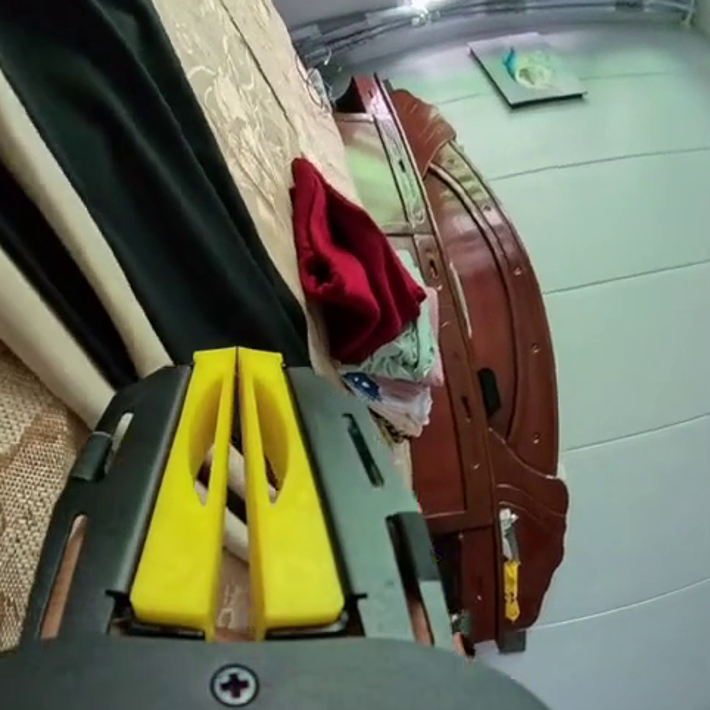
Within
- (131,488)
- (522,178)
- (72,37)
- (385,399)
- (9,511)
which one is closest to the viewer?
(131,488)

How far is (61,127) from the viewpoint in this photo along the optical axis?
15.0 cm

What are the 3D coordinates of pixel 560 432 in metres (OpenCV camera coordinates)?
(0.763, 0.270, 1.449)

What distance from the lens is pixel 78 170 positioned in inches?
6.34

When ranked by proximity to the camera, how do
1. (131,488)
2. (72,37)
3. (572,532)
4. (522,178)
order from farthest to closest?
(522,178)
(572,532)
(72,37)
(131,488)

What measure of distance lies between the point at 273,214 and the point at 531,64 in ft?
8.075

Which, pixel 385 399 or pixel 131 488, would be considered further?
pixel 385 399

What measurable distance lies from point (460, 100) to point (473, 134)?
29.1 cm

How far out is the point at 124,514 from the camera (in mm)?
65

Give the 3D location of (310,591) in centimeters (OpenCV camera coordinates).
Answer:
(-0.6, 4.0, 6.4)

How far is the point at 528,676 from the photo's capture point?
1181 millimetres

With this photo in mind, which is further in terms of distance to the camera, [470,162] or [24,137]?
[470,162]

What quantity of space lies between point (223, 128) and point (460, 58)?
8.229 ft

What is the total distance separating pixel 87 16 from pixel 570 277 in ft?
6.025

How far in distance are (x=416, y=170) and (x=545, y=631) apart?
1.832 m

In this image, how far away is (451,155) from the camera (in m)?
1.904

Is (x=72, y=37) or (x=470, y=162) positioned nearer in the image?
(x=72, y=37)

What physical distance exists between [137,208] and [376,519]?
0.219 meters

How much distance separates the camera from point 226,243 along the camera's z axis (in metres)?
0.307

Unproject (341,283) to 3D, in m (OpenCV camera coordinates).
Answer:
(-0.019, -0.108, 0.629)

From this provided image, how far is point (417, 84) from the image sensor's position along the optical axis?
2199 millimetres

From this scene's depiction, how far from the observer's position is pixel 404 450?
1143 millimetres

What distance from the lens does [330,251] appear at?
70.6 cm
